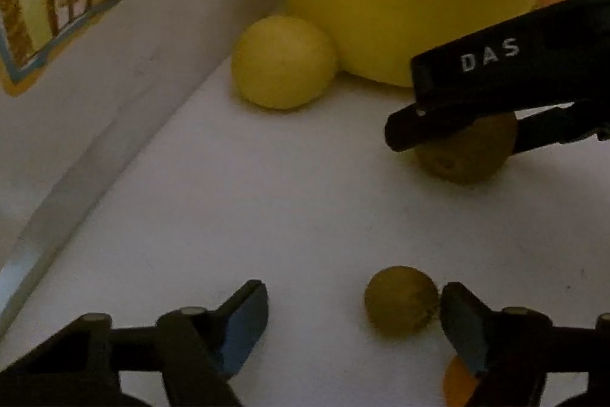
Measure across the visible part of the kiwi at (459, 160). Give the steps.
Physical size ~ 5.1 cm
Endpoints: (428, 174), (516, 135)
Size in the image = sqrt((516 - 428)**2 + (174 - 135)**2) = 96 px
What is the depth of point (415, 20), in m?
0.24
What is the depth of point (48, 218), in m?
0.14
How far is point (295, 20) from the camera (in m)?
0.25
